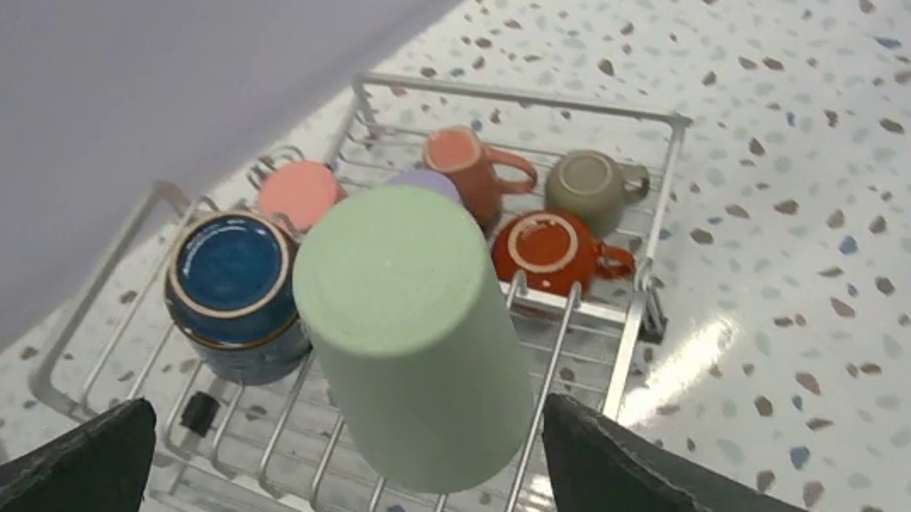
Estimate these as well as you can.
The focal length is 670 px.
| lateral move to align with the mint-green cup at pixel (398, 296) | 0.5in to the right. |
| the beige cup at pixel (587, 186) distance from fingertips | 16.3in. |
| the mint-green cup at pixel (398, 296) ahead of fingertips along the approach axis | 1.9in. |
